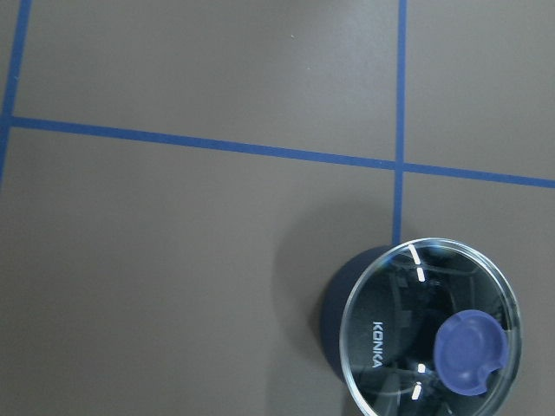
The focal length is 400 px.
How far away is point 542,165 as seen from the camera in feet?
1.594

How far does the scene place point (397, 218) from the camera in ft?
1.456

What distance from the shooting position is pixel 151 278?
0.389 metres

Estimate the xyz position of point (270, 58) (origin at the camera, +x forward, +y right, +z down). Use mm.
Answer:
(432, -8, -162)

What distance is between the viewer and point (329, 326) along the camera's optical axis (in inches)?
14.76

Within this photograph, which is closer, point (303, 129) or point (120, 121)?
point (120, 121)

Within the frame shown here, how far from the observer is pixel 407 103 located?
45.8cm

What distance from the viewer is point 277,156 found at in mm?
424

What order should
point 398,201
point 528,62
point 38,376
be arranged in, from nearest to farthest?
point 38,376 < point 398,201 < point 528,62

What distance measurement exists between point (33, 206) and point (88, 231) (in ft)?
0.177

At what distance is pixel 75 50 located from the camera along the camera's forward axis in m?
0.394

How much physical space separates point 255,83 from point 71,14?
0.632 ft

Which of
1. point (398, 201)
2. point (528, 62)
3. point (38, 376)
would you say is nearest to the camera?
point (38, 376)

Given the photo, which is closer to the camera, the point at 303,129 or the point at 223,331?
the point at 223,331

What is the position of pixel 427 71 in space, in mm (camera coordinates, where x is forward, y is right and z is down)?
(467, 173, -160)

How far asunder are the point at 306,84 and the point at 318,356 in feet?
0.944

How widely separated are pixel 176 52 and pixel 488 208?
38.8cm

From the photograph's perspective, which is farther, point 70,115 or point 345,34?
point 345,34

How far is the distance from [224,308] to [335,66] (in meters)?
0.286

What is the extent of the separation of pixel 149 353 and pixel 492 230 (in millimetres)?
396

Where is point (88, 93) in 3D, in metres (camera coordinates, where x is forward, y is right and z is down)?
(0.393, -0.184, -0.114)

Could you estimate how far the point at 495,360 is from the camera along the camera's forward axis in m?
0.302

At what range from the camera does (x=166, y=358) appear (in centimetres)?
38.5
